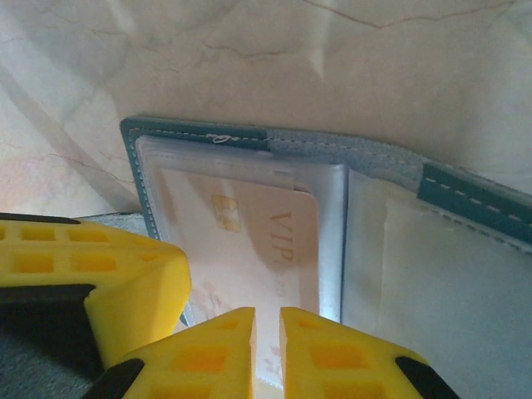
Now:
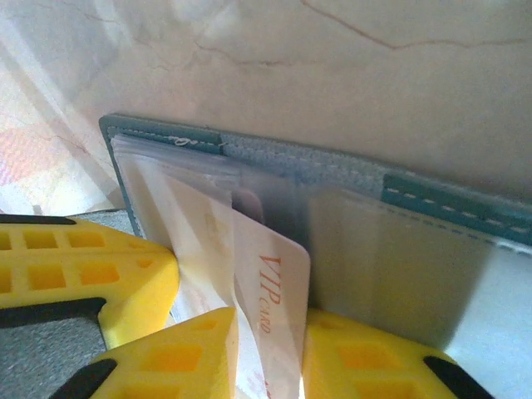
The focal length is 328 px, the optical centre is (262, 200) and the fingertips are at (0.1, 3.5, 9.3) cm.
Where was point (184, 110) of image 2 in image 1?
[192, 108]
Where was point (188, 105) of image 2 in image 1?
[196, 102]
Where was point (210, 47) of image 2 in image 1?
[218, 46]
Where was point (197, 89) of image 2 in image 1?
[205, 86]
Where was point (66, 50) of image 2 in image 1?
[68, 66]
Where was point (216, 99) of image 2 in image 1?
[223, 93]
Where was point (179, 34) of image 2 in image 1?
[188, 37]
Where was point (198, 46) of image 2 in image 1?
[206, 46]
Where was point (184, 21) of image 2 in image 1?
[193, 25]
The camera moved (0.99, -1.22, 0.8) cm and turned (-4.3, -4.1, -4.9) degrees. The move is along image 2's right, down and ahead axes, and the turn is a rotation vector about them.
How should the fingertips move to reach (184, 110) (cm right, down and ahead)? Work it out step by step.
Match in image 1: (192, 108)
Lens distortion: small
With the camera's turn undone = (192, 108) rotated by (4.3, 4.1, 4.9) degrees = (224, 77)
Parallax in x = 224 − 184 = 40 px
Pixels from centre = 224 − 262 = -38 px
Depth = (focal length × move right − pixels from centre × move ahead) ÷ parallax = (328 × 0.99 − (-38) × 0.8) ÷ 40 = (324.72 − (-30.4)) ÷ 40 = 355.12 ÷ 40 = 8.9 cm
Right of the camera = (x − centre x) × depth ÷ focal length = (184 − 262) × 8.9 ÷ 328 = -2.1 cm
Down from the camera = (y − centre y) × depth ÷ focal length = (110 − 200) × 8.9 ÷ 328 = -2.4 cm
From the fingertips = (right, down, depth) − fingertips = (-2.1, -2.4, 8.9) − (0.1, 3.5, 9.3) = (-2.2, -5.9, -0.4) cm
Between the fingers? no
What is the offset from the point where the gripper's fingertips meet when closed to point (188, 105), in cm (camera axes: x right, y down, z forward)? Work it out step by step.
Match in image 1: (196, 102)
Lens distortion: small
With the camera's turn undone = (196, 102) rotated by (4.3, 4.1, 4.9) degrees = (228, 71)
Parallax in x = 228 − 188 = 40 px
Pixels from centre = 228 − 262 = -34 px
Depth = (focal length × move right − pixels from centre × move ahead) ÷ parallax = (328 × 0.99 − (-34) × 0.8) ÷ 40 = (324.72 − (-27.2)) ÷ 40 = 351.92 ÷ 40 = 8.8 cm
Right of the camera = (x − centre x) × depth ÷ focal length = (188 − 262) × 8.8 ÷ 328 = -2.0 cm
Down from the camera = (y − centre y) × depth ÷ focal length = (105 − 200) × 8.8 ÷ 328 = -2.5 cm
From the fingertips = (right, down, depth) − fingertips = (-2.0, -2.5, 8.8) − (0.1, 3.5, 9.3) = (-2.1, -6.0, -0.5) cm
Between the fingers? no
